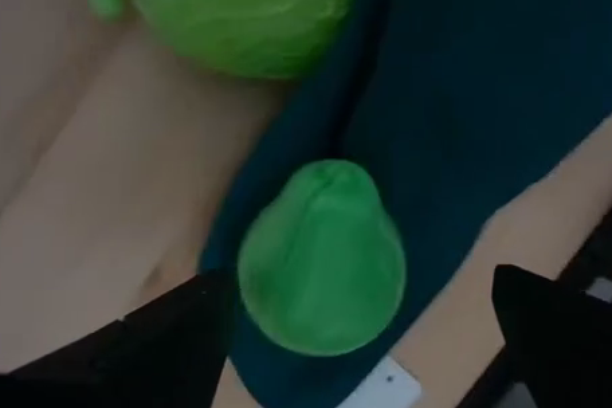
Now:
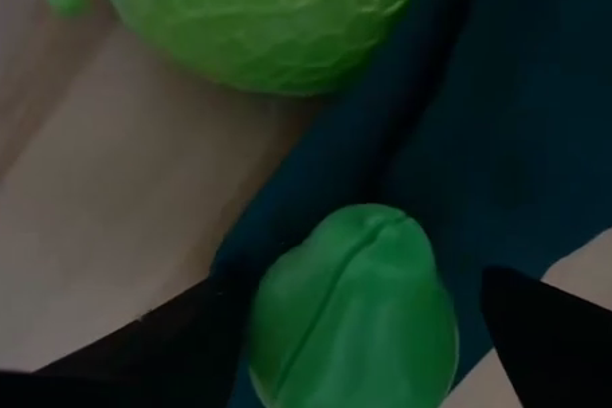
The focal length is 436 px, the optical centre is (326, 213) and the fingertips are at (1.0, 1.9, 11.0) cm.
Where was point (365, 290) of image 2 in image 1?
[327, 218]
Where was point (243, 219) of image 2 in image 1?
[234, 184]
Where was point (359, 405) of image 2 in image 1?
[329, 315]
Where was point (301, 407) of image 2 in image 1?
[286, 319]
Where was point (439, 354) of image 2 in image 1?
[388, 272]
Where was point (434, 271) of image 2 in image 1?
[380, 206]
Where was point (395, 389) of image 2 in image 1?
[354, 301]
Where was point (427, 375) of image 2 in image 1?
[379, 289]
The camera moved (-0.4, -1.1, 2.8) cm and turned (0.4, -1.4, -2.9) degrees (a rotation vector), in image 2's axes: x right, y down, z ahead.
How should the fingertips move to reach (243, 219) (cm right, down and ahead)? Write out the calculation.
Match in image 1: (234, 184)
Lens distortion: small
Without the rotation = (234, 184) rotated by (-0.4, 1.4, 2.9) degrees = (247, 183)
Shift in y = 183 - 219 = -36 px
Pixels from centre = 183 - 213 = -30 px
Depth = (focal length * move down - pixels from centre * move ahead) / shift = (436 * (-1.1) - (-30) * 2.8) / (-36) = (-479.6 - (-84)) / (-36) = -395.6 / (-36) = 11.0 cm
Right of the camera = (x - centre x) * depth / focal length = (243 - 326) * 11.0 / 436 = -2.1 cm
Down from the camera = (y - centre y) * depth / focal length = (219 - 213) * 11.0 / 436 = 0.2 cm
Offset = (right, down, depth) - fingertips = (-2.1, 0.2, 11.0) - (1.0, 1.9, 11.0) = (-3.1, -1.7, 0.0) cm
Between the fingers? maybe
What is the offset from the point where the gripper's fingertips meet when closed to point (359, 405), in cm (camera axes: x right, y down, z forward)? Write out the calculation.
Match in image 1: (329, 315)
Lens distortion: small
Without the rotation = (329, 315) rotated by (-0.4, 1.4, 2.9) degrees = (334, 319)
Shift in y = 319 - 405 = -86 px
Pixels from centre = 319 - 213 = 106 px
Depth = (focal length * move down - pixels from centre * move ahead) / shift = (436 * (-1.1) - 106 * 2.8) / (-86) = (-479.6 - 296.8) / (-86) = -776.4 / (-86) = 9.0 cm
Right of the camera = (x - centre x) * depth / focal length = (359 - 326) * 9.0 / 436 = 0.7 cm
Down from the camera = (y - centre y) * depth / focal length = (405 - 213) * 9.0 / 436 = 4.0 cm
Offset = (right, down, depth) - fingertips = (0.7, 4.0, 9.0) - (1.0, 1.9, 11.0) = (-0.3, 2.1, -2.0) cm
Between the fingers? maybe
